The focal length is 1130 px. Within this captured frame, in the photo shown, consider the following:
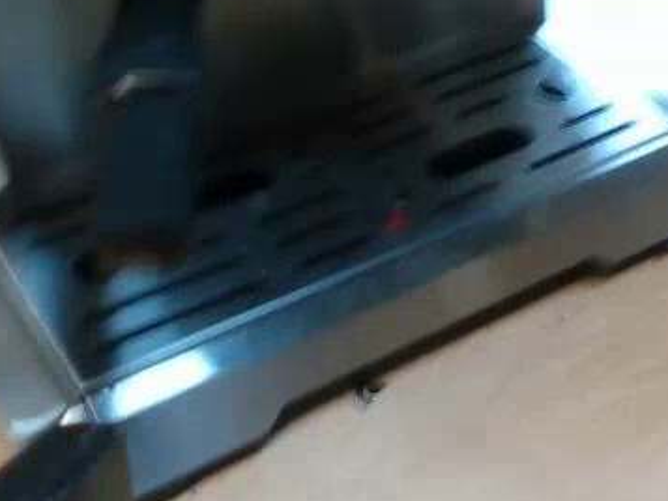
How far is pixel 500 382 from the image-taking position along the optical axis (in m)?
0.456

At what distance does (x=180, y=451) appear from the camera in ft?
1.316

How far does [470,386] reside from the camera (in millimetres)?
455

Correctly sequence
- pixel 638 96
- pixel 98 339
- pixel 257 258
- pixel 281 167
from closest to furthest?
1. pixel 98 339
2. pixel 257 258
3. pixel 281 167
4. pixel 638 96

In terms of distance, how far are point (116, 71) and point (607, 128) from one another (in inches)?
10.80

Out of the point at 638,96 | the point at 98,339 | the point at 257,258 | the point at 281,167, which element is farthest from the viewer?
the point at 638,96

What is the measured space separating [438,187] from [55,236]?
0.490 feet

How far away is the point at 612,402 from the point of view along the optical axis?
44.7cm

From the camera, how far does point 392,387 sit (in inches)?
17.90

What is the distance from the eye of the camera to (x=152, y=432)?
39.0 centimetres

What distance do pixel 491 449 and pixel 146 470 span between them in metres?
0.128

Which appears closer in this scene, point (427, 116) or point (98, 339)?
point (98, 339)

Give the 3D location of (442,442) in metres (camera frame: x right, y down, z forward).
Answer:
(0.042, 0.074, 0.435)

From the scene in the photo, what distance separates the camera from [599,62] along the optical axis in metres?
0.528

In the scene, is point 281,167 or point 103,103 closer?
point 103,103

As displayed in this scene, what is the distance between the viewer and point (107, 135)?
0.263 metres

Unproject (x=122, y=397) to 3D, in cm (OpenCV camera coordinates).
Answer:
(-6.9, 4.8, 38.5)

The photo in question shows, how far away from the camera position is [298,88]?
504mm

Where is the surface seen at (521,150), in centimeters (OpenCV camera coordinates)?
(8.0, -4.3, 47.8)

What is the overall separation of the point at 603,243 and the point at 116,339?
20.5 centimetres

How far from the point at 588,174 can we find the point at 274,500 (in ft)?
0.600

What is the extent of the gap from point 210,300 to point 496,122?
0.518 ft

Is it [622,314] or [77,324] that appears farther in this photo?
[622,314]
